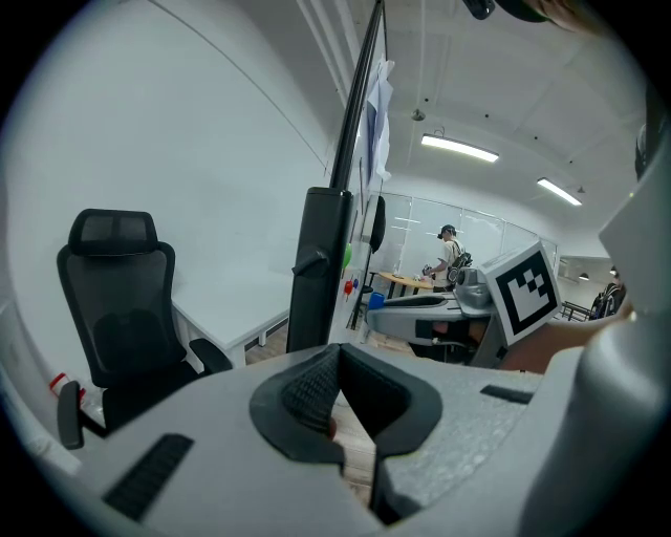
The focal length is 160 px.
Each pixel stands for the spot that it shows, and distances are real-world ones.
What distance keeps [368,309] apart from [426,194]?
3601 mm

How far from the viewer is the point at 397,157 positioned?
2.920 meters

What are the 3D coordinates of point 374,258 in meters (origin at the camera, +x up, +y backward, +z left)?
(0.172, -3.249, -0.792)

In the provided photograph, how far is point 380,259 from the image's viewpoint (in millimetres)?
3223

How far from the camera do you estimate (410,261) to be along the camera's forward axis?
306.1cm

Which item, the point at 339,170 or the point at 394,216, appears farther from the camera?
the point at 394,216

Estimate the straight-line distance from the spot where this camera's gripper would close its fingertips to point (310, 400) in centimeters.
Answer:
5.0

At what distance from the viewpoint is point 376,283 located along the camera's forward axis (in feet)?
9.925

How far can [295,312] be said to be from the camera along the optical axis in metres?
0.129

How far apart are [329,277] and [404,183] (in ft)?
12.002

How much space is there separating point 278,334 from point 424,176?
12.690 feet

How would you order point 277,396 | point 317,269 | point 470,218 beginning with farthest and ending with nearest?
point 470,218 → point 317,269 → point 277,396

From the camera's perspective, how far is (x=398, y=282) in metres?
2.483

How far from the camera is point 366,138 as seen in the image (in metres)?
0.189

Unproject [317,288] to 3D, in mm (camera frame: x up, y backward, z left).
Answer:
(-17, -122, 15)

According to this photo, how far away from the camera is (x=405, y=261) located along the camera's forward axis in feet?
10.135

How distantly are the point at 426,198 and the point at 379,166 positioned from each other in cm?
333.8

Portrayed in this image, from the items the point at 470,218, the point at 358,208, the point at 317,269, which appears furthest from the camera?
the point at 470,218

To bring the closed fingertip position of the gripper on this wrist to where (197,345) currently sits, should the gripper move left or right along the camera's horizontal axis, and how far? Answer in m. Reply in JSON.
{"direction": "left", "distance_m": 0.581}

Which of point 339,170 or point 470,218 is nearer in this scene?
point 339,170

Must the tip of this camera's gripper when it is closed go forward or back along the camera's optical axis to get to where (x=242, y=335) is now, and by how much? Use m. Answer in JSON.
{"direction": "forward", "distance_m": 0.385}

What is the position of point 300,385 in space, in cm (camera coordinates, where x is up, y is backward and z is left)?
(-5.5, -6.3, 1.7)

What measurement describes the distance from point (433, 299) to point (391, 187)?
11.553 feet

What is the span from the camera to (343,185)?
0.433 feet

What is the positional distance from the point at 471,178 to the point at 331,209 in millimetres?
4174

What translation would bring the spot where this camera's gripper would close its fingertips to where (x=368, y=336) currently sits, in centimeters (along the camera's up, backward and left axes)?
(-4.6, -10.3, -3.7)

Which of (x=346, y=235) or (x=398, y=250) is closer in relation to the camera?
(x=346, y=235)
